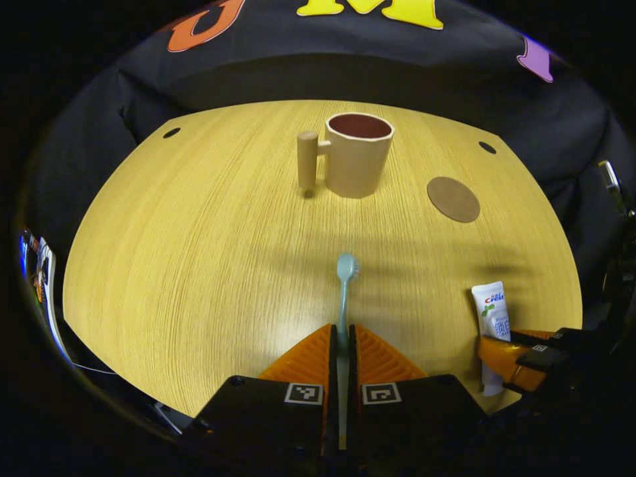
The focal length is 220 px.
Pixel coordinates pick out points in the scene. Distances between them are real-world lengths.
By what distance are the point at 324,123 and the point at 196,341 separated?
0.459m

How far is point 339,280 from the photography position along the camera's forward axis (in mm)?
210

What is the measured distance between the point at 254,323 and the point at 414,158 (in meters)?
0.360

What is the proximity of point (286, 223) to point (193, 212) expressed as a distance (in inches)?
5.50

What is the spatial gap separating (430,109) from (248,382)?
2.286 ft

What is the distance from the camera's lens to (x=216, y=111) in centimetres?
45.4

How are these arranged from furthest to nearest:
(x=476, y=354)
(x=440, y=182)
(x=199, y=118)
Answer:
(x=199, y=118), (x=440, y=182), (x=476, y=354)

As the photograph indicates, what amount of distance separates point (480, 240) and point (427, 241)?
89mm

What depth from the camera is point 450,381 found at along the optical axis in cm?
5.3

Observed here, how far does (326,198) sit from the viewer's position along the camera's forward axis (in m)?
0.267

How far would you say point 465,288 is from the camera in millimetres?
195

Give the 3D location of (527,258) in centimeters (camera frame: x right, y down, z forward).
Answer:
(32.2, 3.5, 20.8)

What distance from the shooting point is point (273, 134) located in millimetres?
356

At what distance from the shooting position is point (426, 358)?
0.159 meters

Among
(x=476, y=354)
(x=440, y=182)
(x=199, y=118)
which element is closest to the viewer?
(x=476, y=354)

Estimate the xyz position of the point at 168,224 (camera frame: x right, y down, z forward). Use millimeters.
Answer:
(-218, -24, 251)

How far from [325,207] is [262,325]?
0.169m

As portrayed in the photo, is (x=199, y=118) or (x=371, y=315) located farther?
(x=199, y=118)

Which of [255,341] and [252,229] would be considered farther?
[252,229]

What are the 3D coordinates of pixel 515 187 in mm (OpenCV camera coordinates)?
(407, -127, 289)

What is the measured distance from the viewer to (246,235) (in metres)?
0.240

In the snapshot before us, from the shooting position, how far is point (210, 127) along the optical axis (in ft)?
1.300

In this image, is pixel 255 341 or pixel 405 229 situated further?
pixel 405 229
